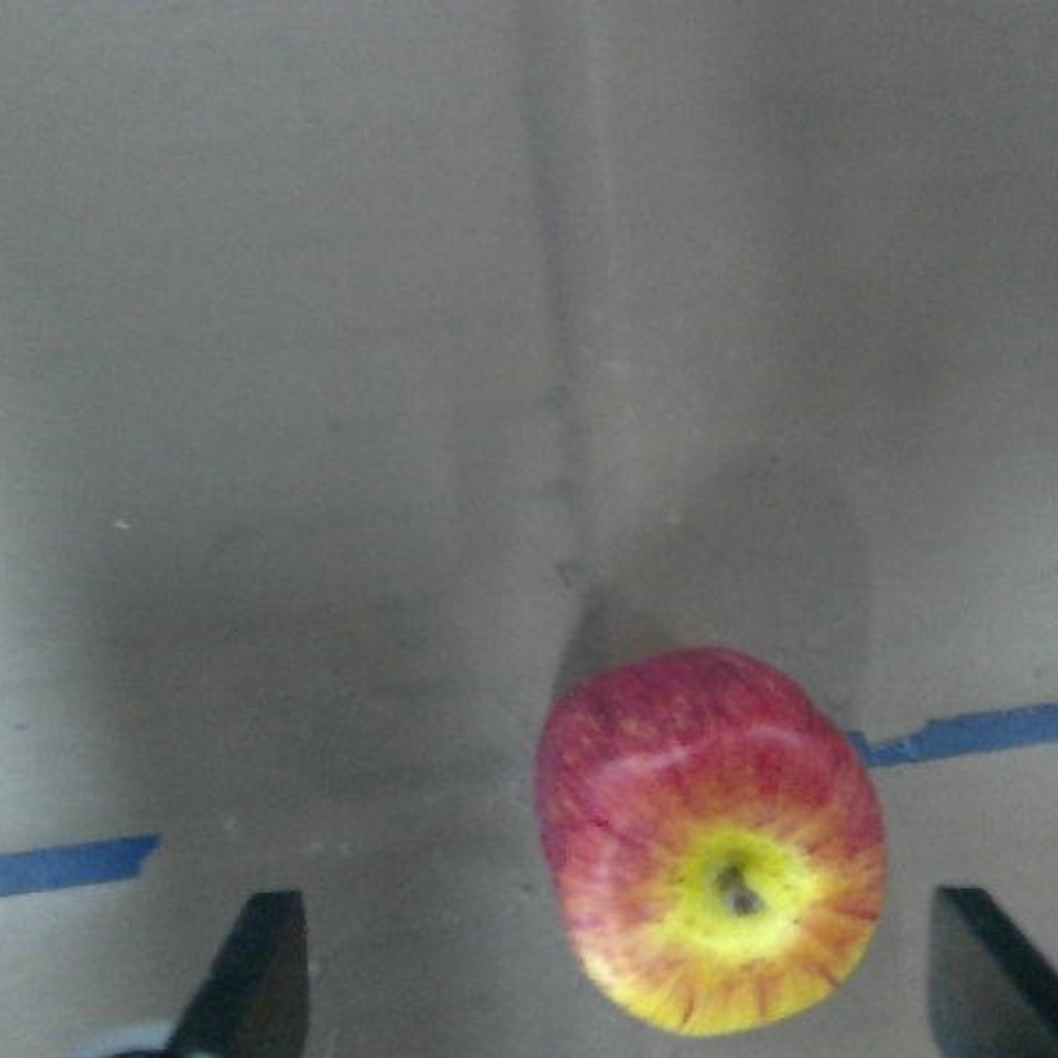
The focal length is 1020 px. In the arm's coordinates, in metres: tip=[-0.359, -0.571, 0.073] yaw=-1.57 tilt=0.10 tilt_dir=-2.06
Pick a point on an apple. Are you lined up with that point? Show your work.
Apple: pixel (710, 810)
Spot straight below the gripper: (600, 832)
Offset right in the image: about 0.019 m
Offset up in the image: about 0.005 m
Image right, in the arm's axes = (cos(yaw), sin(yaw)) = (cos(-1.57), sin(-1.57)) = (0.001, -1.000)
Image up, in the arm's axes = (-sin(yaw), cos(yaw)) = (1.000, 0.001)
Move = offset right * image right + offset up * image up = 0.019 * (0.001, -1.000) + 0.005 * (1.000, 0.001) = (0.005, -0.019) m
New position = tip + move = (-0.359, -0.571) + (0.005, -0.019) = (-0.354, -0.590) m
Length of the move = sqrt(0.005^2 + (-0.019)^2) = 0.01965 m
Lined up (within 0.02 m)? 0.01965 < 0.02, so yes
